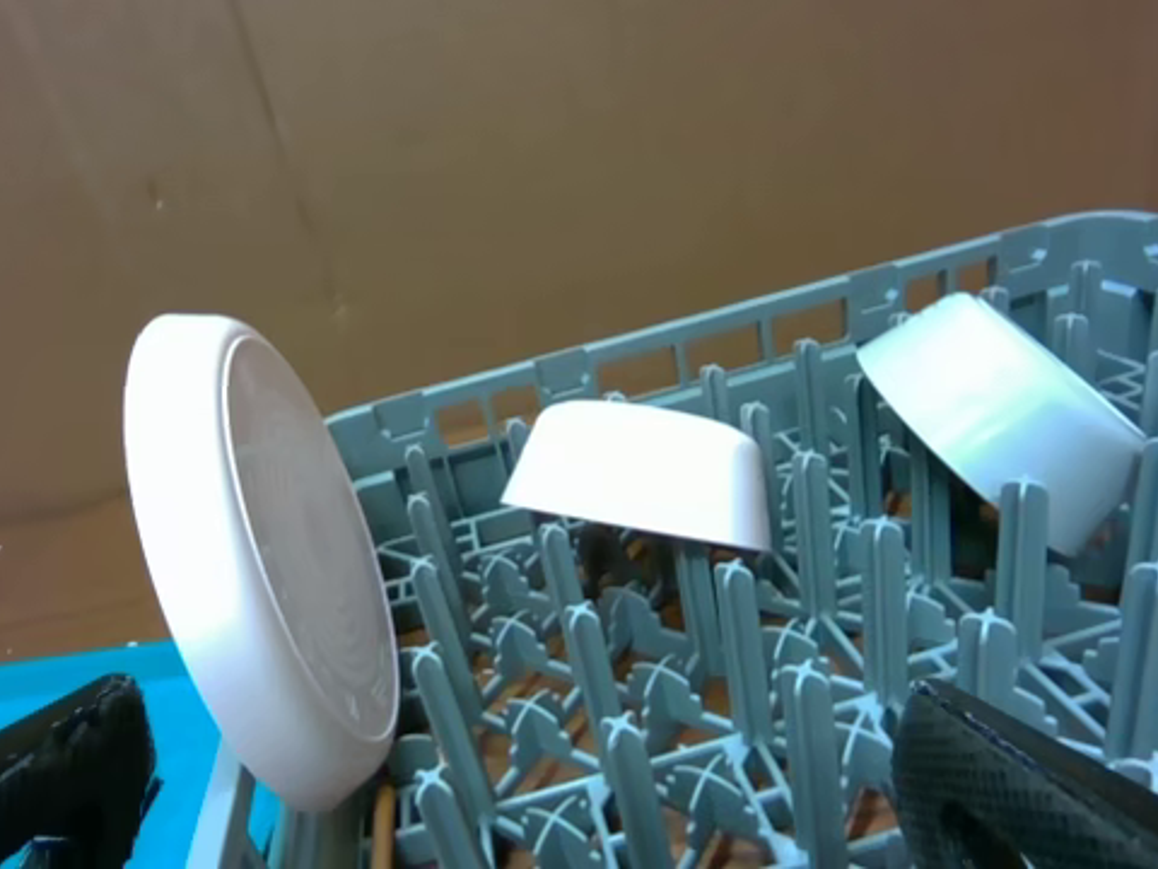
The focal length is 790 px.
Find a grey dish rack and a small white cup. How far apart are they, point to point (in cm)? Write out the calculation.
Grey dish rack: pixel (705, 720), depth ≈ 30.0 cm
Small white cup: pixel (999, 409), depth ≈ 27.8 cm
Offset across the image ≈ 15.5 cm
Depth offset = 30.0 - 27.8 = 2.2 cm
Total distance = √(offset across the image² + depth offset²) = √(15.5² + 2.2²) = 15.7 cm
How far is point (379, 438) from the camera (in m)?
0.443
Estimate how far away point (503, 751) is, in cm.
31.8
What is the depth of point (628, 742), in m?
0.206
